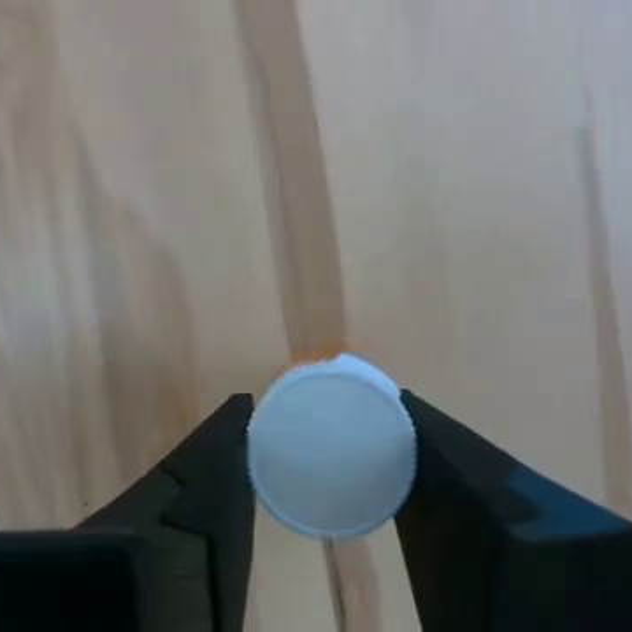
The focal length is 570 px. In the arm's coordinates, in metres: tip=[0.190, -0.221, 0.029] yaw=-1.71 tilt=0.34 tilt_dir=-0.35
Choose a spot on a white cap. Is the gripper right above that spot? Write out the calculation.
White cap: pixel (274, 460)
Going straight down, the gripper lands at: (314, 420)
Offset right in the image ~ -0.010 m
Offset up in the image ~ 0.001 m
Image right, in the arm's axes = (cos(yaw), sin(yaw)) = (cos(-1.71), sin(-1.71)) = (-0.139, -0.990)
Image up, in the arm's axes = (-sin(yaw), cos(yaw)) = (0.990, -0.139)
Move = offset right * image right + offset up * image up = -0.010 * (-0.139, -0.990) + 0.001 * (0.990, -0.139) = (0.002, 0.010) m
Goal = tip + move = (0.190, -0.221) + (0.002, 0.010) = (0.192, -0.211) m
Length of the move = sqrt(0.002**2 + 0.010**2) = 0.010 m
Lined up (within 0.02 m)? 0.010 < 0.02, so yes
